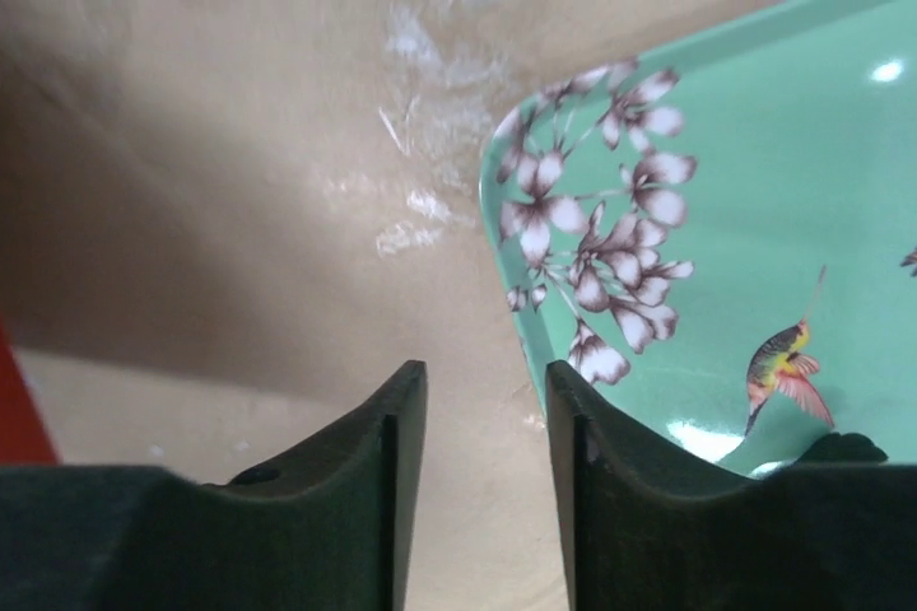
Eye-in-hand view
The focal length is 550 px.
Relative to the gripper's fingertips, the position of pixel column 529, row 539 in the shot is lower.
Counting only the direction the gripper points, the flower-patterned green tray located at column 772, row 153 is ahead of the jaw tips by 118 mm.
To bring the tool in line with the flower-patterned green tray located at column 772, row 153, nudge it right.
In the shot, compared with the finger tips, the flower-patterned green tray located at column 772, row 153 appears higher.
